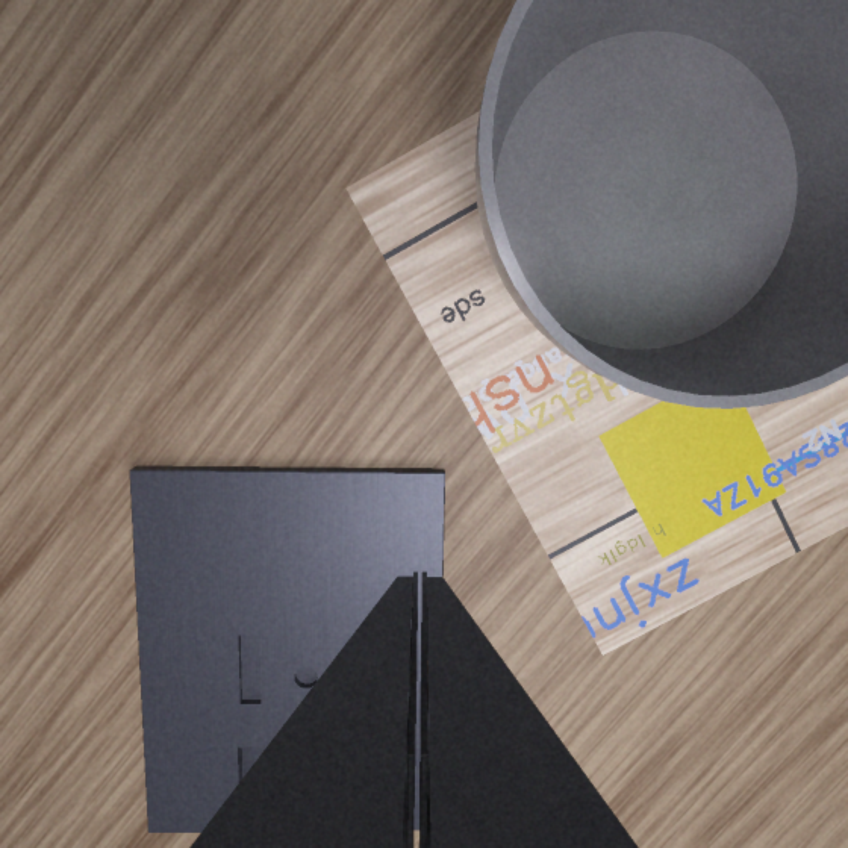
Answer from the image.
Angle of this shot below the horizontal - 81 degrees
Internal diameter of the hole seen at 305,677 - 10 millimetres
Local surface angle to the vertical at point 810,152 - 13 degrees
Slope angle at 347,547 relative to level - 0 degrees
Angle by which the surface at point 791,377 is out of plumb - 4 degrees
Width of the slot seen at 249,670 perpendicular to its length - 9 millimetres
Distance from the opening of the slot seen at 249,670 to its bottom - 3 millimetres
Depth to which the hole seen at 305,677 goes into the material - 4 millimetres
